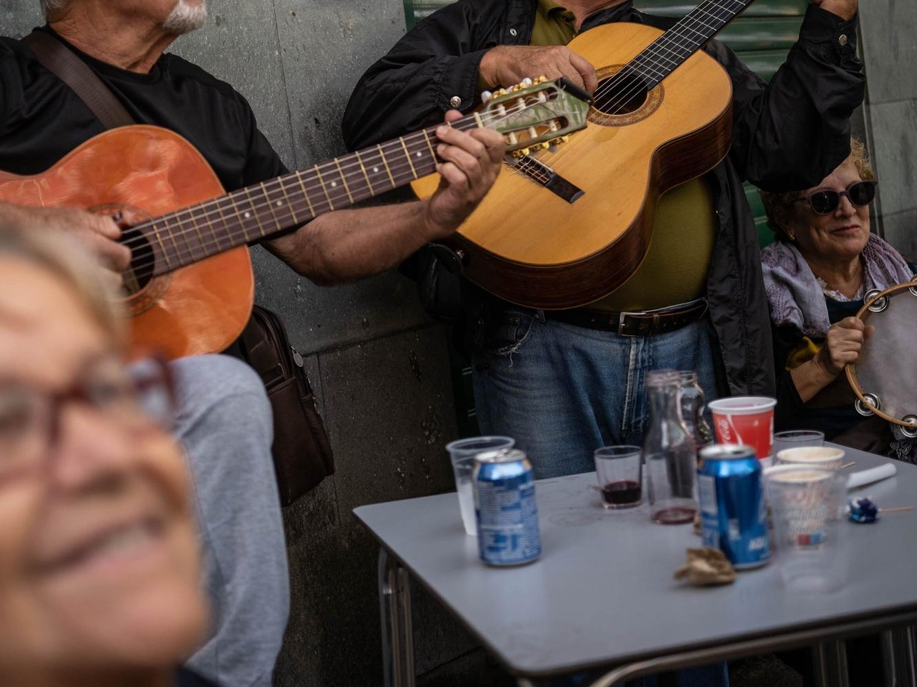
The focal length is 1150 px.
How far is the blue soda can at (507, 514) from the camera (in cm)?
184.2
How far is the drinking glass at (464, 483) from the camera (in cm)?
207.8
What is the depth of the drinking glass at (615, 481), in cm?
213.7
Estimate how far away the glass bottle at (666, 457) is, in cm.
205.3
